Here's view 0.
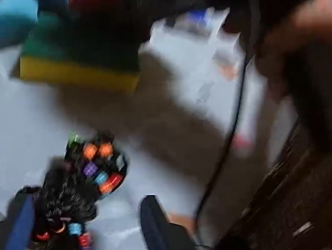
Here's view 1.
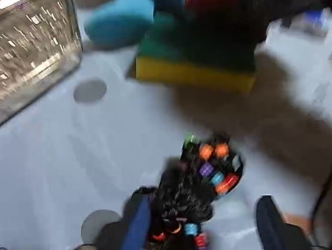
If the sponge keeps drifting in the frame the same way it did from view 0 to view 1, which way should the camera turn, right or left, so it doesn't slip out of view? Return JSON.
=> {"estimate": "right"}
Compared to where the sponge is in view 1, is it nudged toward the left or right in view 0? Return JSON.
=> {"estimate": "left"}
